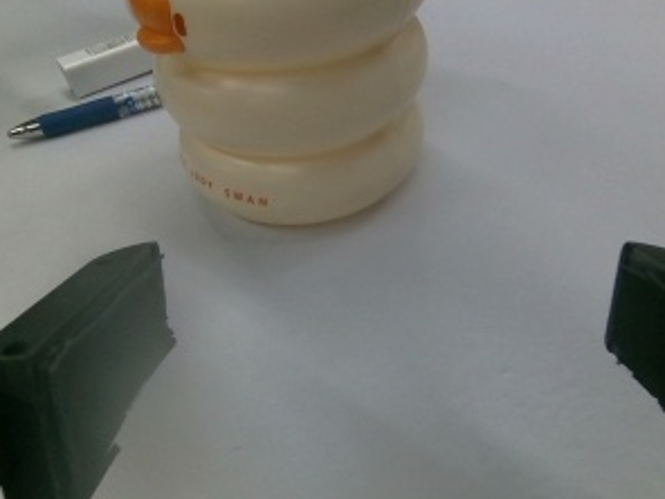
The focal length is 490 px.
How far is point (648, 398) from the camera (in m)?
0.134
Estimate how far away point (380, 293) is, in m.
0.166
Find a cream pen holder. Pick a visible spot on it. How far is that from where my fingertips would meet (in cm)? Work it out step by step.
Where the fingertips would meet: pixel (378, 266), depth ~ 11.2 cm
Cream pen holder: pixel (286, 84), depth ~ 14.6 cm
Forward = object depth - fingertip depth = 14.6 - 11.2 = 3.4 cm
Right of the fingertips ~ -2.5 cm
Down from the fingertips ~ -5.2 cm
Distance = sqrt(forward**2 + right**2 + down**2) = sqrt(3.4**2 + (-2.5)**2 + (-5.2)**2) = 6.7 cm
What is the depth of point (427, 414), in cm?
13.5
